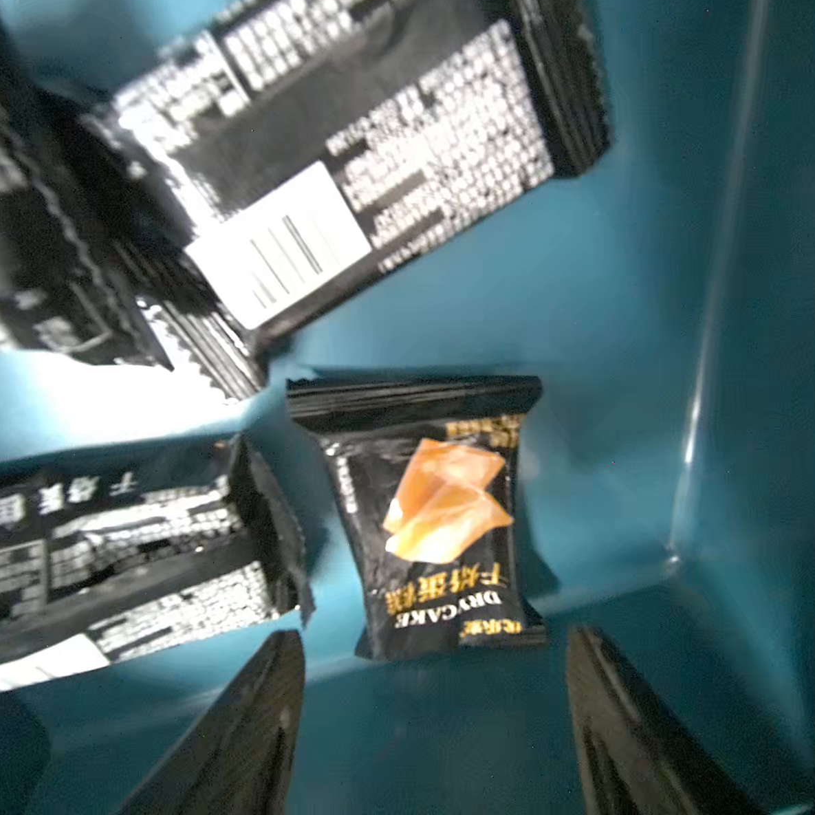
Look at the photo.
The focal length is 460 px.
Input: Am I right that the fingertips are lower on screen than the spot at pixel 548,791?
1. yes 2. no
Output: 2. no
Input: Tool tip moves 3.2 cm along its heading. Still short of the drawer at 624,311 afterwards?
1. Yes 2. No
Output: 1. Yes
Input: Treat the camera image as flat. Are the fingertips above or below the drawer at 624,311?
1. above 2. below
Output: 2. below
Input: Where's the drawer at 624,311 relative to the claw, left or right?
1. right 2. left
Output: 1. right
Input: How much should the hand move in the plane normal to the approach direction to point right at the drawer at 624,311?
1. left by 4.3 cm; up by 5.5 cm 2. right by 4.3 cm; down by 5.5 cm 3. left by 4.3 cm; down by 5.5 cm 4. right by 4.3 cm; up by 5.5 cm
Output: 4. right by 4.3 cm; up by 5.5 cm
